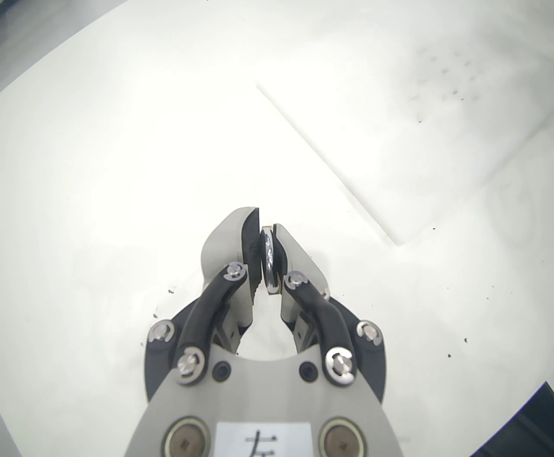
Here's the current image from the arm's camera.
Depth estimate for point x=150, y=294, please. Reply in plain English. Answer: Seen from the camera, point x=150, y=294 lies at a depth of 0.176m.
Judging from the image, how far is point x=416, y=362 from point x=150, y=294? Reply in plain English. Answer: Taking depth into account, point x=416, y=362 and point x=150, y=294 are 0.228m apart.
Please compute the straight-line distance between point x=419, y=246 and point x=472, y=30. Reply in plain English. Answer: As the crow flies, point x=419, y=246 to point x=472, y=30 is 0.256m.
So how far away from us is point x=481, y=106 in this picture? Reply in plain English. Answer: Looking through the camera, point x=481, y=106 is about 0.180m away.
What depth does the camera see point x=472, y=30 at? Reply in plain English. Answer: The z-distance from the camera to point x=472, y=30 is 0.192m.
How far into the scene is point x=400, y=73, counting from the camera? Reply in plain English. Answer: From the viewpoint of this photo, point x=400, y=73 is 0.188m away.
